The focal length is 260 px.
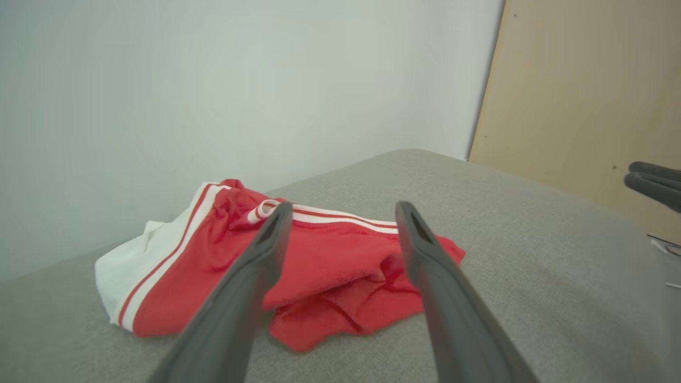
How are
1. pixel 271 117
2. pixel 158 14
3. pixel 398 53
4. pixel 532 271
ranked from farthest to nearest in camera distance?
pixel 398 53 > pixel 271 117 > pixel 158 14 > pixel 532 271

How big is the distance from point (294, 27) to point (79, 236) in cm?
57.2

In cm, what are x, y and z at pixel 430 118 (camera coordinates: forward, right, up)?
(97.6, 33.6, 24.3)

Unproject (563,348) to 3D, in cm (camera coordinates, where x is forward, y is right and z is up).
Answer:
(19.2, 17.2, -12.7)

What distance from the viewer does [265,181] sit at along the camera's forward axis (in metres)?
0.634

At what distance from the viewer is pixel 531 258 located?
0.284 metres

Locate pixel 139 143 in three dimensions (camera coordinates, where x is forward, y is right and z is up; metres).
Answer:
(0.454, -0.353, 0.070)

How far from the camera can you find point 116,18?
38.4 cm

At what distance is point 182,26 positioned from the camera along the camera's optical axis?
1.447ft

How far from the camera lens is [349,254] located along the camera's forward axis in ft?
0.640

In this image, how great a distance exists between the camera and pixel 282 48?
0.562 m

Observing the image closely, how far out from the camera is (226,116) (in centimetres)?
53.3

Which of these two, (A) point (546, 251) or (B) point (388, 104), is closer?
(A) point (546, 251)

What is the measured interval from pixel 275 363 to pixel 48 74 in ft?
1.661

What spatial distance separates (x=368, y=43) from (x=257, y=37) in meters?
0.313

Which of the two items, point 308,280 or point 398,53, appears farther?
point 398,53

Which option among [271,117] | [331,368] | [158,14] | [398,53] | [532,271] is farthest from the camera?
[398,53]

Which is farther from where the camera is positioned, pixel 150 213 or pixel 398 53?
pixel 398 53

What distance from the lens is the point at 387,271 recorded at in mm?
205

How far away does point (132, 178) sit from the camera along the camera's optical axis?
1.518ft

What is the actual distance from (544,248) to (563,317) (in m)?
0.103

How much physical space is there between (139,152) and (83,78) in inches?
5.35

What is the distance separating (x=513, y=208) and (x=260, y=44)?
548mm
